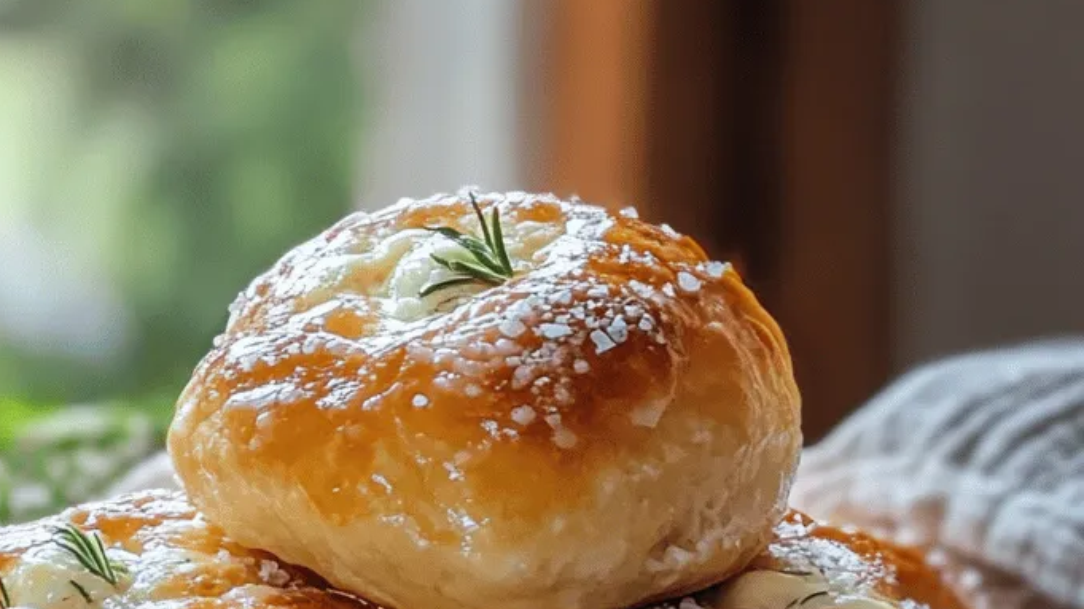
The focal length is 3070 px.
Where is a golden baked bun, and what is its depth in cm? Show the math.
Pixel: (495, 415)
Opposite edges: (177, 409), (798, 420)
Apparent size = sqrt((798 - 177)^2 + (420 - 409)^2) = 621 px
Real size ≈ 8.3 cm
Distance = focal length * real size / apparent size = 3070 * 8.3 / 621 = 41.0 cm
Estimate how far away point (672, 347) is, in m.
0.410
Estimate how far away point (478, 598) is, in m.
0.406
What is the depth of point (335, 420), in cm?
40.6
